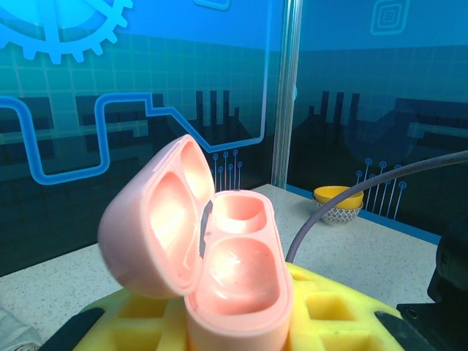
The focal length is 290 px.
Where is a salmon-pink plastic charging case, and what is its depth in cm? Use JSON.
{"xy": [174, 239], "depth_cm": 6.0}
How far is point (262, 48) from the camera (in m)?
0.784
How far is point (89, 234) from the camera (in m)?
0.571
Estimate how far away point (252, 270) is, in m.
0.064
